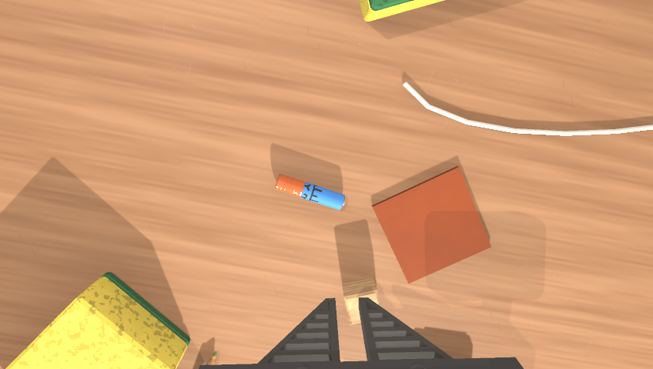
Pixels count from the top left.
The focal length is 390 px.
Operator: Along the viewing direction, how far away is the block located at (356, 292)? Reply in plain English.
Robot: Along the camera's viewing axis, the block located at (356, 292) is 25.3 cm out.
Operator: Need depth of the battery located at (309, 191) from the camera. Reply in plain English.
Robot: The battery located at (309, 191) appears at a camera distance of 24.5 cm.
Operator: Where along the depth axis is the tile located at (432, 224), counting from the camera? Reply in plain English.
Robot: As far as I can tell, the tile located at (432, 224) is 25.9 cm from the camera.
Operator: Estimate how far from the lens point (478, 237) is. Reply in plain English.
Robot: As far as I can tell, point (478, 237) is 26.2 cm from the camera.
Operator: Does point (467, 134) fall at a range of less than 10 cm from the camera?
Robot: Nope.
